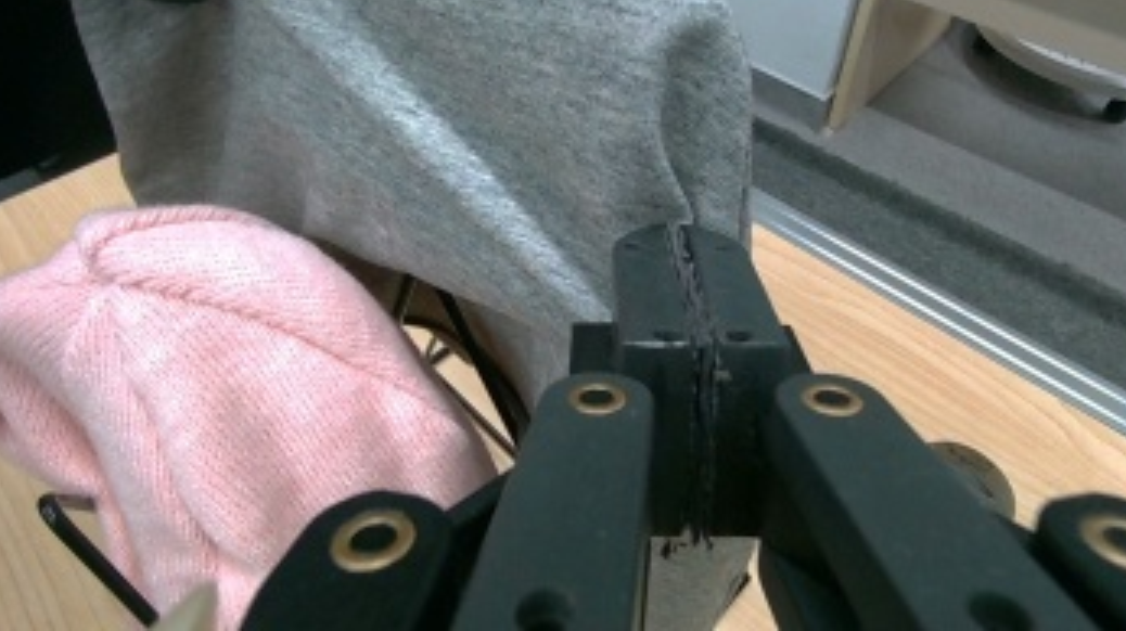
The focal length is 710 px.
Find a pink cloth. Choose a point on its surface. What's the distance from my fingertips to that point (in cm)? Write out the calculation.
Where the fingertips would meet: at (669, 281), depth ≈ 11.2 cm
Pink cloth: at (180, 369), depth ≈ 14.2 cm
Forward = object depth - fingertip depth = 14.2 - 11.2 = 3.0 cm
Right of the fingertips ≈ -9.6 cm
Down from the fingertips ≈ 1.9 cm
Distance = √(forward² + right² + down²) = √(3.0² + (-9.6)² + 1.9²) = 10.2 cm
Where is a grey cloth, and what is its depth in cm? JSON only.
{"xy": [444, 86], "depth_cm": 14.8}
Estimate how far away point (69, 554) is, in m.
0.308
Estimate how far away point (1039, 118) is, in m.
1.532
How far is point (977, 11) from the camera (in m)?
1.194
